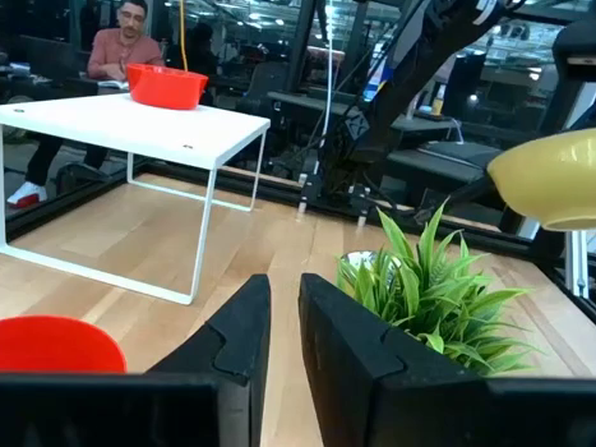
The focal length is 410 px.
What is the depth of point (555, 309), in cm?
55.0
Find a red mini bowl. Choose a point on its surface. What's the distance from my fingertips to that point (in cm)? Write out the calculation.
Where the fingertips would meet: at (282, 293), depth ≈ 11.0 cm
Red mini bowl: at (167, 88), depth ≈ 60.4 cm
Forward = object depth − fingertip depth = 60.4 − 11.0 = 49.4 cm
Right of the fingertips ≈ -12.1 cm
Down from the fingertips ≈ -21.3 cm
Straight-line distance = √(forward² + right² + down²) = √(49.4² + (-12.1)² + (-21.3)²) = 55.1 cm
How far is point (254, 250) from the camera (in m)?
0.568
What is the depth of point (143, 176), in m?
0.777
